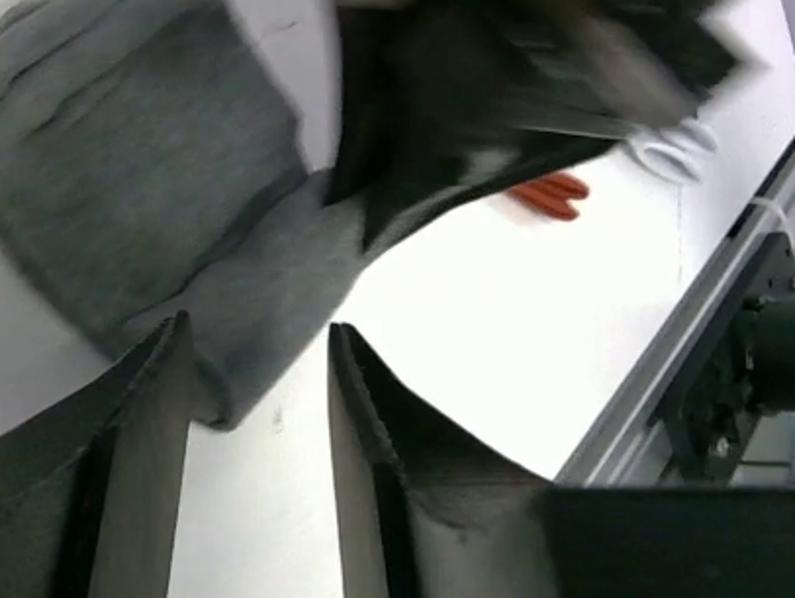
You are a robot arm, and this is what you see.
Q: Please say if the dark grey sock is on the left or right of the tool. Answer in JSON.
A: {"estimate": "left"}
Q: Ignoring left-right and up-down, how far ahead of the fingers along the tool axis is the dark grey sock, in centimetres? Answer in JSON.
A: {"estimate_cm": 6.7}
